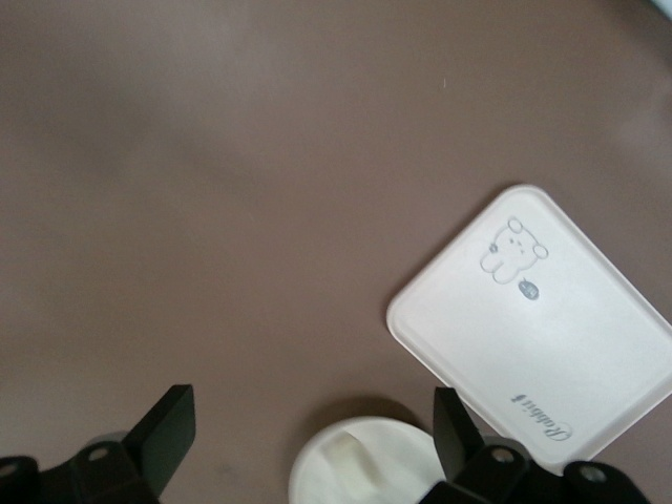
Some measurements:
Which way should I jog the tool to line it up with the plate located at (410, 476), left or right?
Right
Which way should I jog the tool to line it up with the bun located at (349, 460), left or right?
Right
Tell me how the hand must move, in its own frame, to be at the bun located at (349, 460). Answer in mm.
22 mm to the right, 212 mm down and 307 mm forward
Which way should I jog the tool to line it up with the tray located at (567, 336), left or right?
Right
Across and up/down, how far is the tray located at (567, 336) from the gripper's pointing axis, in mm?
272 mm to the right and 56 mm down
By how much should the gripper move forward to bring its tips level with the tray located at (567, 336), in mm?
Approx. 297 mm
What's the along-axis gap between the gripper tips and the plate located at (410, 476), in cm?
Approx. 31.0 cm
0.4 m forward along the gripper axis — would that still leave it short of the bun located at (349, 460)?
No
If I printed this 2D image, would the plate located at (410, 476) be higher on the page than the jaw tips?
No
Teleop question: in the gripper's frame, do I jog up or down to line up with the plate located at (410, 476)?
Down
